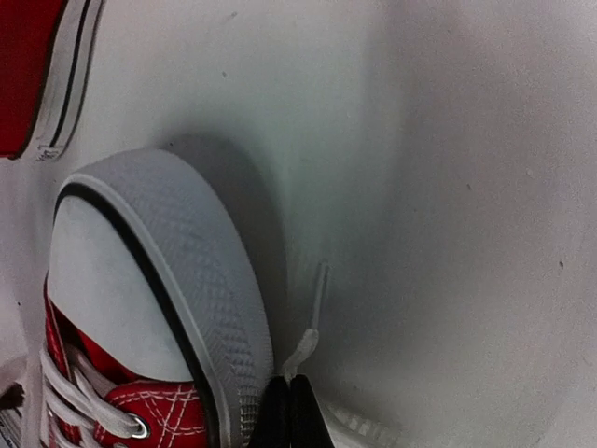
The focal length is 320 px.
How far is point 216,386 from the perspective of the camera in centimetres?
6.5

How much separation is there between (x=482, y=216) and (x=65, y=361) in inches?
5.17

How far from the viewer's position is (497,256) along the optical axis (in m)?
0.07

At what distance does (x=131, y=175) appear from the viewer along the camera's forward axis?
2.77 inches

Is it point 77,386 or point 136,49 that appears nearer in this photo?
point 77,386

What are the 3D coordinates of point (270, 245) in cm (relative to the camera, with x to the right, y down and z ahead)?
(-0.7, 0.6, 10.1)

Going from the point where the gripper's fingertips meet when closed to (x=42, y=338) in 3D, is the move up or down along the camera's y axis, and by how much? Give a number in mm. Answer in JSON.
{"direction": "down", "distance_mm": 33}

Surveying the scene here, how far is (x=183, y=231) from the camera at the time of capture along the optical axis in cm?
7.0

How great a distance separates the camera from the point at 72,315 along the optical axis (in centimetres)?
7.3

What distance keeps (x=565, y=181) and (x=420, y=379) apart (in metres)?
0.07

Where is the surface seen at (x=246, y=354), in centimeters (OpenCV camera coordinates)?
(-1.1, 3.1, 7.4)

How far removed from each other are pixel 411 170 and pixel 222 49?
0.08 metres

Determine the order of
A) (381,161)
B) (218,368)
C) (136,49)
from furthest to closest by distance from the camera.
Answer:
(136,49), (381,161), (218,368)

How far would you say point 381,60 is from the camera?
0.274 ft

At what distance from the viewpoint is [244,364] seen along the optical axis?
73mm

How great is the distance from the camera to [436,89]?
0.08 m

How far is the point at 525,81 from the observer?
0.07 m

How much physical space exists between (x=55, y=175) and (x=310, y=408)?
18.0cm

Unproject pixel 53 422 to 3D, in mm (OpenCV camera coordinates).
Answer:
(-104, 86, 95)

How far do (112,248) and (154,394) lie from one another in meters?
0.04

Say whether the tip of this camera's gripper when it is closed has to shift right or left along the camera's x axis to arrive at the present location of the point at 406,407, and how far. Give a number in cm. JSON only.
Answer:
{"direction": "right", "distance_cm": 3.4}

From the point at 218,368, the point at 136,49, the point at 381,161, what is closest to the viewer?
the point at 218,368

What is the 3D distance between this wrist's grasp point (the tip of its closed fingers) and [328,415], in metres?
0.02

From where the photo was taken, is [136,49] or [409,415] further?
[136,49]

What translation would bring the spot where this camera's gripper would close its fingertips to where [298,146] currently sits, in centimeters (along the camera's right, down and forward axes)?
(0.0, -7.5, 0.1)

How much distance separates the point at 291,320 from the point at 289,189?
0.136 feet
